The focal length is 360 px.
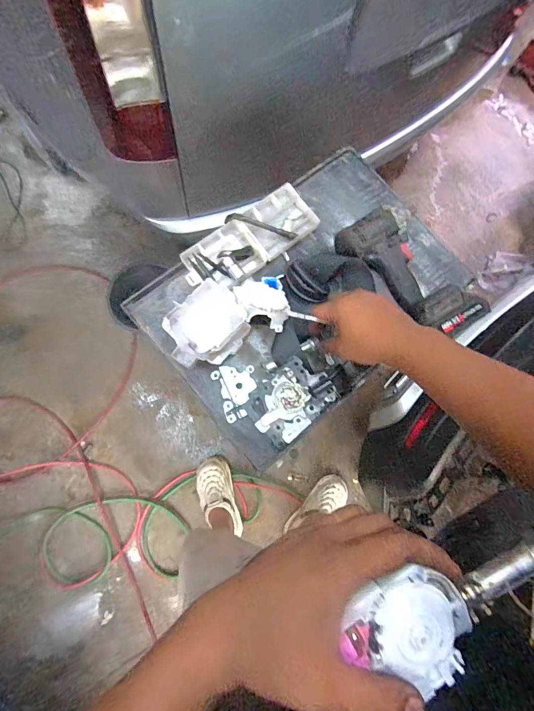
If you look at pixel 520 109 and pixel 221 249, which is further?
pixel 520 109

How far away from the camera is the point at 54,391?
4.814ft

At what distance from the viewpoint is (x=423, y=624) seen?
22.7 centimetres

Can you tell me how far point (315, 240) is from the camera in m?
0.604

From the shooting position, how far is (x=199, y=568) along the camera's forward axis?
0.697 meters

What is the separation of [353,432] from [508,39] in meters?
1.629

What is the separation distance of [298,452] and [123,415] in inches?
26.84

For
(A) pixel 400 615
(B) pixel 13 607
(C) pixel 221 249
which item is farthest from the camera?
(B) pixel 13 607

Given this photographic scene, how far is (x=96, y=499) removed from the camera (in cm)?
124.9

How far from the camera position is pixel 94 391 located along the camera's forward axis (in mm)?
1451

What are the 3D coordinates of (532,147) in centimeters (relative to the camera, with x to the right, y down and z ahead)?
(125.2, -98.5, 169.2)

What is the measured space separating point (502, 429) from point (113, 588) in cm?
134.5

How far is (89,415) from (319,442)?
0.892m

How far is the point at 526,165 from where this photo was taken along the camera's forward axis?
65.95 inches

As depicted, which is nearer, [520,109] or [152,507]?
[152,507]

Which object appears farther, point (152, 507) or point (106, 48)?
point (152, 507)

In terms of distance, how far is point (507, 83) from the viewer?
67.85 inches

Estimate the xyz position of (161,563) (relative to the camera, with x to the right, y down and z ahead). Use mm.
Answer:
(-366, 725, 1246)

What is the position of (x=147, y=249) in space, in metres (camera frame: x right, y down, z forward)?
(-0.485, -0.430, 1.458)

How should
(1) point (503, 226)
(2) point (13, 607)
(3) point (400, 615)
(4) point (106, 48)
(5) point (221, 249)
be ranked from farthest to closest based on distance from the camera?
(1) point (503, 226) → (2) point (13, 607) → (4) point (106, 48) → (5) point (221, 249) → (3) point (400, 615)

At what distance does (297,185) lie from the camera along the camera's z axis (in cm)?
62.9

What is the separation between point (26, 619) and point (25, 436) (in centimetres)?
58.7

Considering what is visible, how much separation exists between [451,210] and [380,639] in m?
1.844
